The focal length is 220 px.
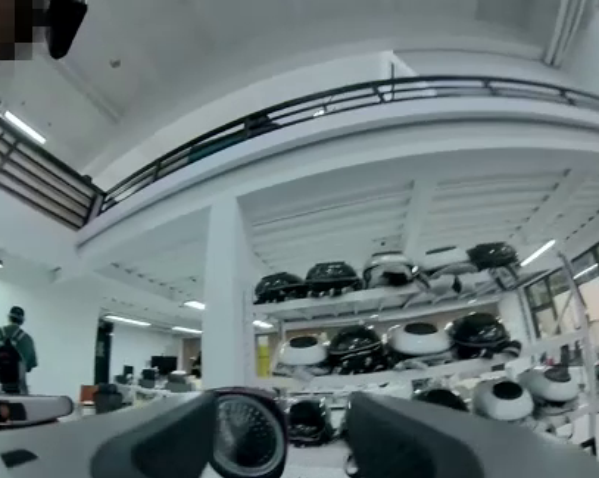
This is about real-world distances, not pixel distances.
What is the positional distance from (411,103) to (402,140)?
0.32 m

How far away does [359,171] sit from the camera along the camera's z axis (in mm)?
1499

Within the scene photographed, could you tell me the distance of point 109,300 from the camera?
4041 mm

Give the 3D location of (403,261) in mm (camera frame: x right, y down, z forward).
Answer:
(582, 108, 1194)

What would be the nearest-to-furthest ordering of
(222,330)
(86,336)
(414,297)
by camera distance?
(222,330) → (414,297) → (86,336)

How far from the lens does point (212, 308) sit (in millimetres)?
1192

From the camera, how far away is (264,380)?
1.04m

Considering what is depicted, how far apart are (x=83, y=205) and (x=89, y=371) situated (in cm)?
302.6

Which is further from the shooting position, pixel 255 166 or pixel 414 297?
pixel 255 166

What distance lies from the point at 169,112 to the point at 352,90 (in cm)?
300.2

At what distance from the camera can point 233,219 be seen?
4.845 feet

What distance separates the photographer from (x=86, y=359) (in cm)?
261.6

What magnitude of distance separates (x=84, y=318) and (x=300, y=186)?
457.0cm

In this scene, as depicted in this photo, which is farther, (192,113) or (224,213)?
(192,113)

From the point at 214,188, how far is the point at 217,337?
1138 mm

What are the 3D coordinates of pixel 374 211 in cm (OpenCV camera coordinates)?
(77.8, -30.2, 231.9)

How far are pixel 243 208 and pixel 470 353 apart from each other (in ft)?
5.62

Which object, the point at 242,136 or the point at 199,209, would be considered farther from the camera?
the point at 242,136

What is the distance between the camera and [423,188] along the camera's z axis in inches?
73.85

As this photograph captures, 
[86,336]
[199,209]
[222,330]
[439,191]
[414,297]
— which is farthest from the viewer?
[86,336]

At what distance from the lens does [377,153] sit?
143.0 centimetres

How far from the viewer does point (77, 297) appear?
2874mm

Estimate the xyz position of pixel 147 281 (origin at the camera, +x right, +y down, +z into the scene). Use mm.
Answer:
(-2601, 647, 3273)
